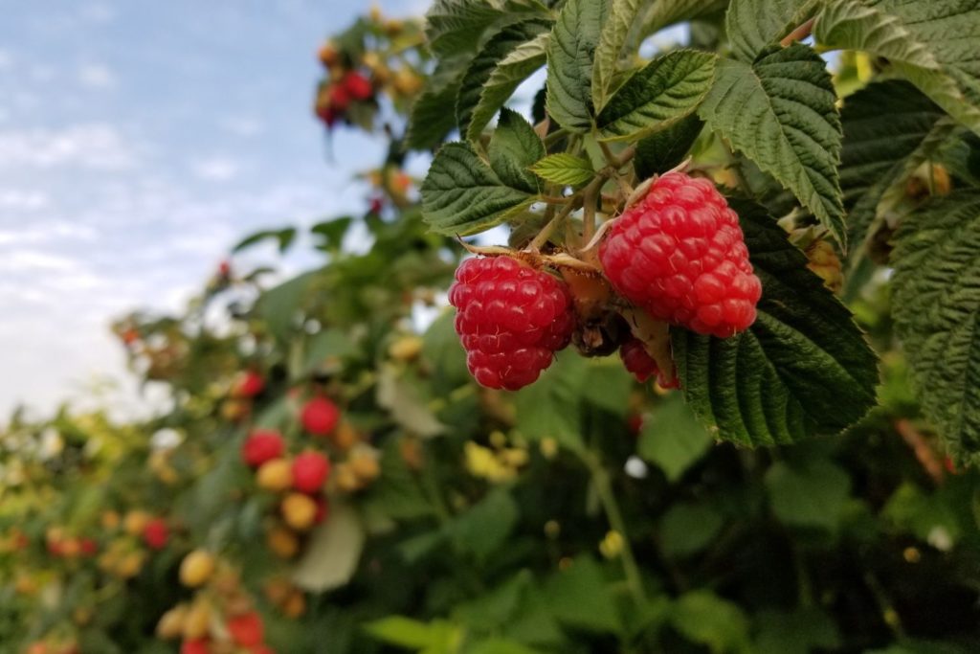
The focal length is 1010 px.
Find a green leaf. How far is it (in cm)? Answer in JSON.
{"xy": [779, 353], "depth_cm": 15.2}
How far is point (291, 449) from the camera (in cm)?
42.6
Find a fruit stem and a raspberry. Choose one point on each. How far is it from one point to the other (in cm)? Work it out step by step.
Fruit stem: at (615, 524), depth ≈ 39.0 cm
Raspberry: at (683, 257), depth ≈ 14.2 cm
Offset in the image plane ≈ 8.9 cm
Depth offset = 39.0 - 14.2 = 24.8 cm
Distance = sqrt(offset in the image plane^2 + depth offset^2) = sqrt(8.9^2 + 24.8^2) = 26.3 cm
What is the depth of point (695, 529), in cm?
36.0
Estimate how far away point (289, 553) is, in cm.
42.0
